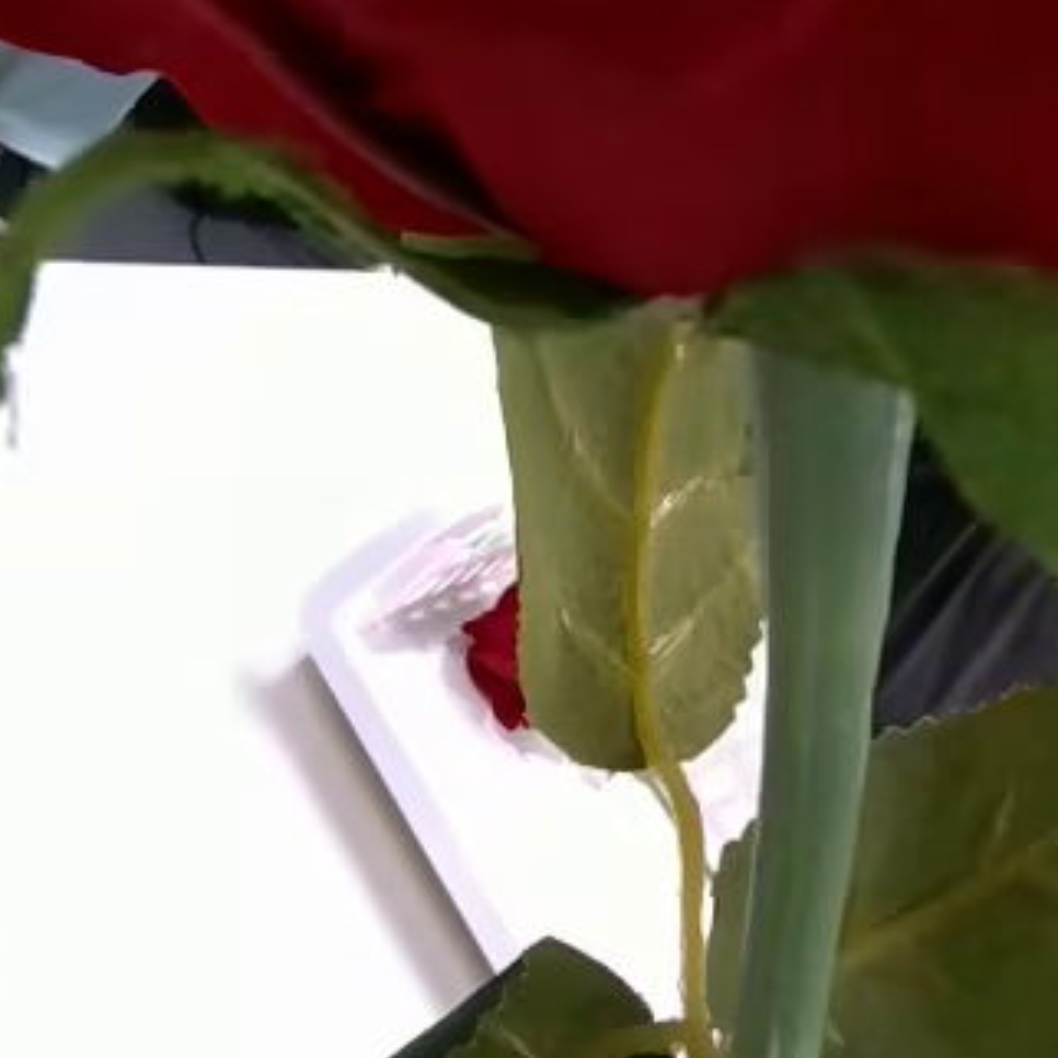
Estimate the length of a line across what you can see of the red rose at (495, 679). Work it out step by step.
Real size ≈ 6.4 cm
Edges: (491, 611), (499, 725)
Size in pixels = √((499 − 491)² + (725 − 611)²) = 114 px
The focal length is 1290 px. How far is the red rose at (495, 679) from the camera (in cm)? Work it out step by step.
Distance from the camera = focal length × real size ÷ size in pixels = 1290 × 6.4 ÷ 114 = 72.4 cm
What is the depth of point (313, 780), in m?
0.595
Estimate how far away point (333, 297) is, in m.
0.830
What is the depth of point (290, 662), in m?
0.625
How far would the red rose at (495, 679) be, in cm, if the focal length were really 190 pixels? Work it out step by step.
Distance from the camera = focal length × real size ÷ size in pixels = 190 × 6.4 ÷ 114 = 10.7 cm
